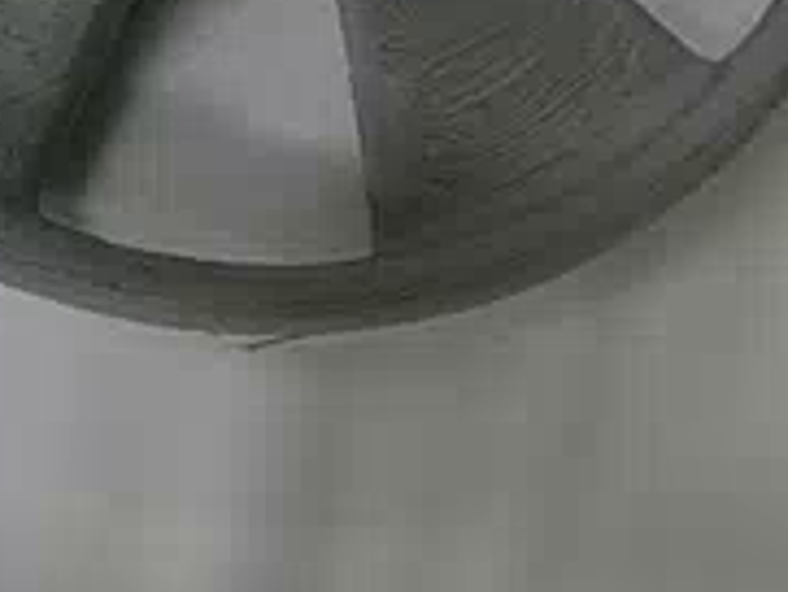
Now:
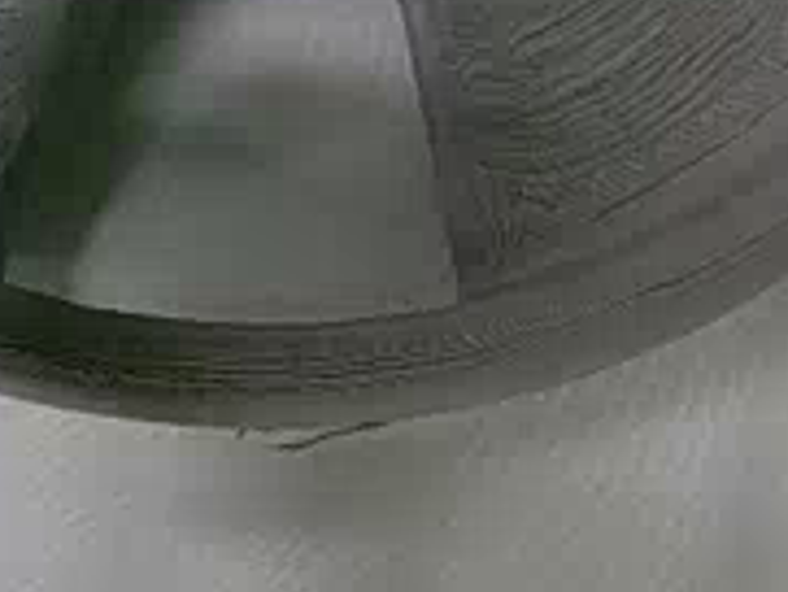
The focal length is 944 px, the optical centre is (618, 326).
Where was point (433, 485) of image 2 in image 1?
[347, 381]
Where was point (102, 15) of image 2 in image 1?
[110, 19]
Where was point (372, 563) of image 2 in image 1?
[300, 434]
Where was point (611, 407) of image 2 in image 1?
[481, 333]
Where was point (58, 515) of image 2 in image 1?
[71, 387]
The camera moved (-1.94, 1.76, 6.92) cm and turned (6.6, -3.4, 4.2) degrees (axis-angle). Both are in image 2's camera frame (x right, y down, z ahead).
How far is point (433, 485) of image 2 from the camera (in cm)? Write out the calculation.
In image 1: (347, 381)
Lens distortion: small
Without the rotation = (347, 381) rotated by (-6.6, 3.4, -4.2) degrees = (412, 507)
Disparity in y = 507 - 485 = 22 px
Pixels from centre = 507 - 326 = 181 px
Depth = (focal length · move down - pixels from centre · move ahead) / disparity = (944 · 1.76 - 181 · 6.92) / 22 = (1661.44 - 1252.52) / 22 = 408.92 / 22 = 18.6 cm
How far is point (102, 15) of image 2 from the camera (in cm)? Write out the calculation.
In image 1: (110, 19)
Lens distortion: small
Without the rotation = (110, 19) rotated by (-6.6, 3.4, -4.2) degrees = (177, 176)
Disparity in y = 176 - 15 = 161 px
Pixels from centre = 176 - 326 = -150 px
Depth = (focal length · move down - pixels from centre · move ahead) / disparity = (944 · 1.76 - (-150) · 6.92) / 161 = (1661.44 - (-1038)) / 161 = 2699.44 / 161 = 16.8 cm
